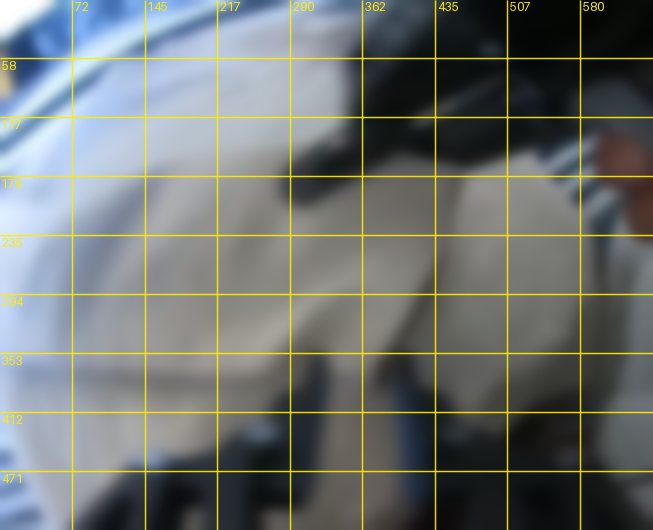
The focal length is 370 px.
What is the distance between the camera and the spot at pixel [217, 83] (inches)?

14.1

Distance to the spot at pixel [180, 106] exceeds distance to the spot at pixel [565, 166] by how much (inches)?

3.0

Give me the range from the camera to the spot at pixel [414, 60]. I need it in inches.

3.1

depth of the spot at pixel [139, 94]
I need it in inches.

14.1

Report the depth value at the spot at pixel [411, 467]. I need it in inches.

2.7

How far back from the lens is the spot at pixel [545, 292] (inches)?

8.0

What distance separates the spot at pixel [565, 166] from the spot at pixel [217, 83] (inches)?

14.5

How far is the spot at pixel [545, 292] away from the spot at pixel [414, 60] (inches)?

7.3

